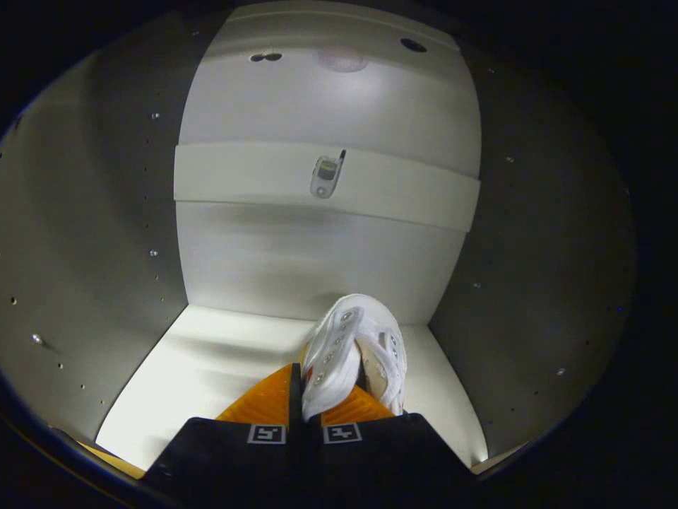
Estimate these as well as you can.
Comparing the horizontal white rail located at x=245, y=177 and the white shoe cabinet located at x=286, y=268, the more distant object is the white shoe cabinet.
The distance from the camera to the mobile phone located at x=326, y=175 is 221 mm.
Point x=395, y=294 sits 278 mm from the camera.
Point x=142, y=301 has a depth from the camera of 164 mm.
Relative to the camera, point x=316, y=305 sits at a depth of 278 mm.
The camera sees point x=298, y=326 at a depth of 272 mm.
The photo places point x=370, y=163 at a depth of 219 mm.
In the depth comparison of point x=480, y=279 and point x=223, y=288, the closer one is point x=480, y=279.
